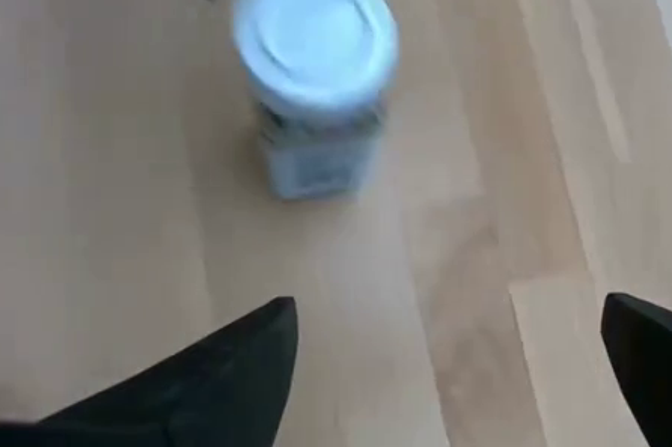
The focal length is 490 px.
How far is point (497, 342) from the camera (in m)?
0.24
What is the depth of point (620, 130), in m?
0.28
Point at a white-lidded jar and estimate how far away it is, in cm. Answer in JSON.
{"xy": [317, 39], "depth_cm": 13.4}
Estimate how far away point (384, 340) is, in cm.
22.9
